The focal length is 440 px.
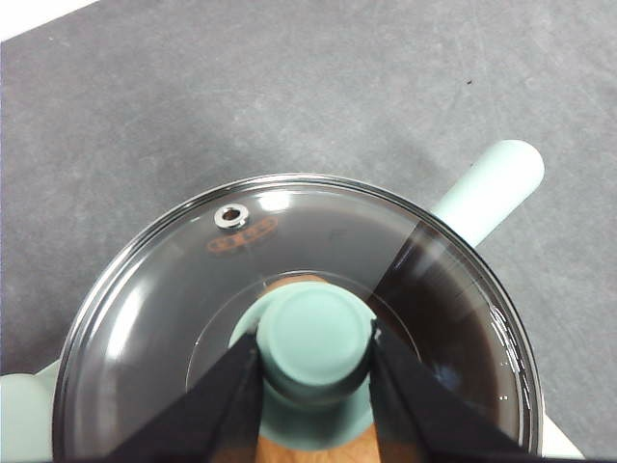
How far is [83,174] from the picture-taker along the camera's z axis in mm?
342

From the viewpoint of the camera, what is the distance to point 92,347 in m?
0.147

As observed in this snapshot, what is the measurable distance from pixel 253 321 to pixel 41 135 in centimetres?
32.2

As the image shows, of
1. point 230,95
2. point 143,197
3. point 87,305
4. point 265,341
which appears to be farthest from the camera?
point 230,95

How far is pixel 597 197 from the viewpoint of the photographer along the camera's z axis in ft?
1.166

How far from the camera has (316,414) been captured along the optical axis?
0.387 ft

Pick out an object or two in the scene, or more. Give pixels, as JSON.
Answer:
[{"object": "glass", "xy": [194, 280]}]

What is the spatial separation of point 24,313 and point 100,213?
0.274ft

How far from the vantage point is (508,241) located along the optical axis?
1.101 ft

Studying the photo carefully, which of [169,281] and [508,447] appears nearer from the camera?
[508,447]

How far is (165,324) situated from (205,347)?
17mm

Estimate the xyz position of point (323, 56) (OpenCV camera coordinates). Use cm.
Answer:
(0.7, -16.2, 40.5)

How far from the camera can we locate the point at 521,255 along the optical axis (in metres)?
0.331

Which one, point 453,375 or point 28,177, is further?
point 28,177

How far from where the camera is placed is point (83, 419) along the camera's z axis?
0.139 meters

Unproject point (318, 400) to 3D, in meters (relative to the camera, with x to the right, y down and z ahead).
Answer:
(0.001, 0.041, 0.108)

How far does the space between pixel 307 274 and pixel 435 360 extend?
2.30 inches

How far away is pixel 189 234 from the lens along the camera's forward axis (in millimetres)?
167
